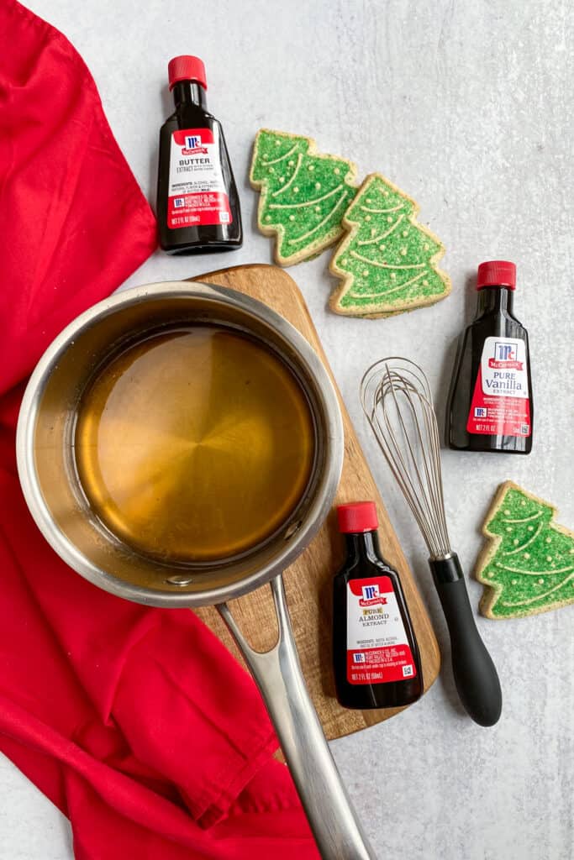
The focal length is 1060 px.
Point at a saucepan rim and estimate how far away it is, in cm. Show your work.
Pixel: (308, 516)
Opposite edges: (19, 459), (342, 428)
Size in pixels = sqrt((342 - 19)**2 + (459 - 428)**2) = 324 px
Actual size ~ 15.8 cm
Distance = focal length * actual size / size in pixels = 1060 * 15.8 / 324 = 51.7 cm
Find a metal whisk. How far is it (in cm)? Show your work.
Pixel: (425, 499)
Opposite edges: (387, 359), (490, 723)
Size in pixels = sqrt((490 - 387)**2 + (723 - 359)**2) = 378 px
Actual size ~ 22.6 cm
Distance = focal length * actual size / size in pixels = 1060 * 22.6 / 378 = 63.4 cm
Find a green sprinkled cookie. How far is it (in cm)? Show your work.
Pixel: (387, 255)
Opposite edges: (380, 175), (390, 314)
Size in pixels = sqrt((390 - 380)**2 + (314 - 175)**2) = 139 px
Actual size ~ 8.3 cm
Distance = focal length * actual size / size in pixels = 1060 * 8.3 / 139 = 63.3 cm
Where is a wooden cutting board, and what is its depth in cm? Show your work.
Pixel: (323, 547)
Opposite edges: (275, 269), (347, 732)
Size in pixels = sqrt((347 - 275)**2 + (732 - 269)**2) = 469 px
Actual size ~ 26.5 cm
Distance = focal length * actual size / size in pixels = 1060 * 26.5 / 469 = 59.9 cm
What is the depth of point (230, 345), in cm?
58.1
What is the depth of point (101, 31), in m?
0.64
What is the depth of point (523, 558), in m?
0.63
